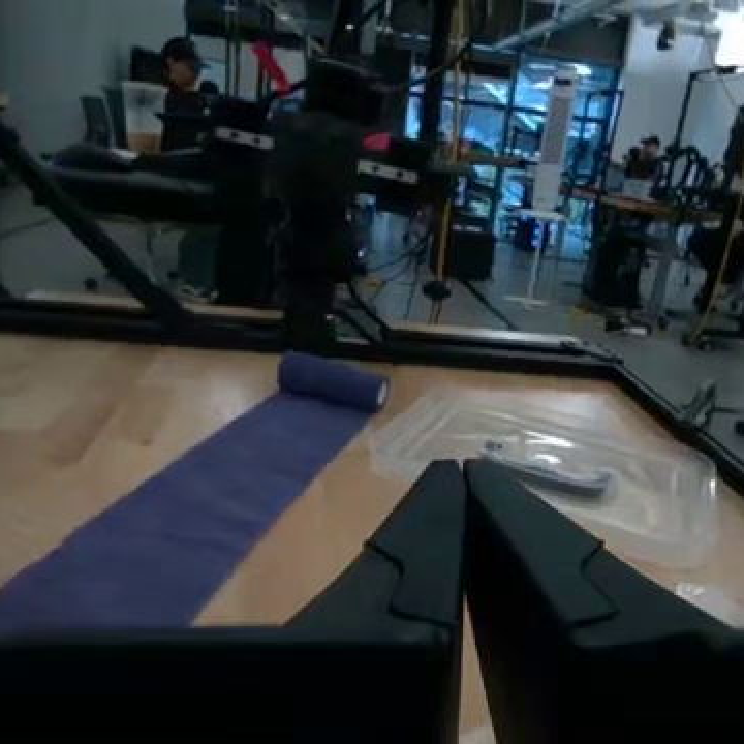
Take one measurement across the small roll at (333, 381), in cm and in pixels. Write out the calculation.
True size ≈ 10.7 cm
Endpoints: (280, 369), (387, 394)
Size in pixels = √((387 − 280)² + (394 − 369)²) = 110 px
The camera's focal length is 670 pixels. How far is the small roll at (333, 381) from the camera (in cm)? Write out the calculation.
Distance = focal length × true size / size in pixels = 670 × 10.7 / 110 = 65.2 cm
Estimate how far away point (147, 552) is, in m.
0.393
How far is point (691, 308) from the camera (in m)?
5.303
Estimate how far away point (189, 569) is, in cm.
38.3
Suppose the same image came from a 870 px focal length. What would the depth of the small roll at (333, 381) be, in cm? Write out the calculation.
Distance = focal length × true size / size in pixels = 870 × 10.7 / 110 = 84.6 cm
